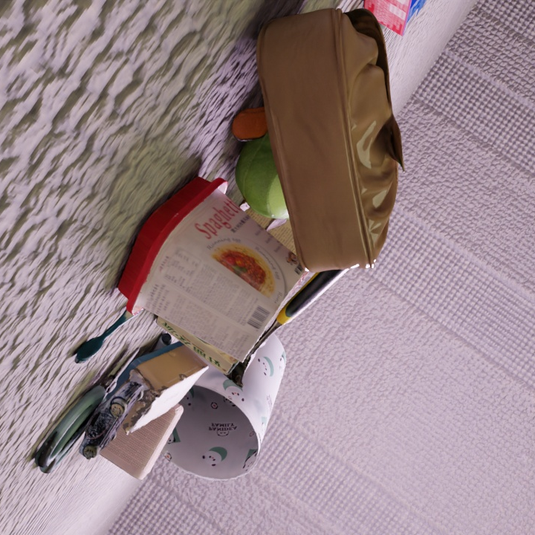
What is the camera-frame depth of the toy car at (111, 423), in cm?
74.6
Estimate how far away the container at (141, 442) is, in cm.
102.0
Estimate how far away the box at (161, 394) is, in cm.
90.6
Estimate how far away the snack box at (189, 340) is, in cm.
85.1
